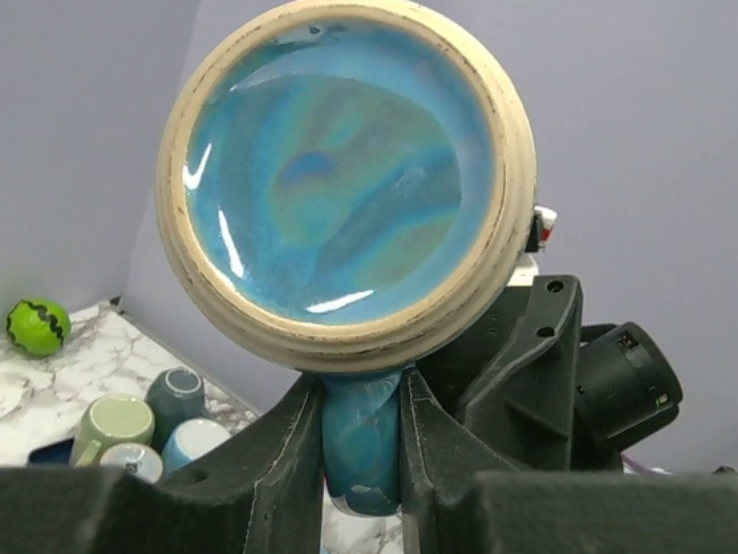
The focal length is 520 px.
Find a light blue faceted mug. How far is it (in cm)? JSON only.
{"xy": [347, 172], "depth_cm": 10.8}
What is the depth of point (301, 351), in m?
0.108
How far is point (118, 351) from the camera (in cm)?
85.1
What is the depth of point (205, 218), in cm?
11.0
